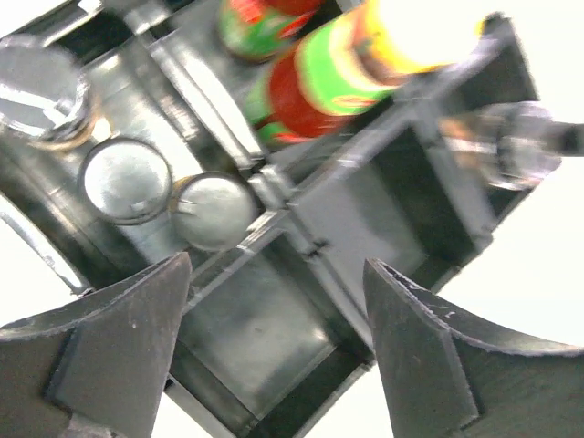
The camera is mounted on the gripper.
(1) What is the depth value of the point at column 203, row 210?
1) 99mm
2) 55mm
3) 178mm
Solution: 3
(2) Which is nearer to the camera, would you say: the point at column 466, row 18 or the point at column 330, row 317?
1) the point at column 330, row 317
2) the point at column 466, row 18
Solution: 2
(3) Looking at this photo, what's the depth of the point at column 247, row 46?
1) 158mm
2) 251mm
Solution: 2
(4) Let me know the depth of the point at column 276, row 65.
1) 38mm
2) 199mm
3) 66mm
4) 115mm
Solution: 2
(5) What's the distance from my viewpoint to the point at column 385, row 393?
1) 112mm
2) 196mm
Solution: 1
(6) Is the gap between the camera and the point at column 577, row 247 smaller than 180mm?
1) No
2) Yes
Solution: 1
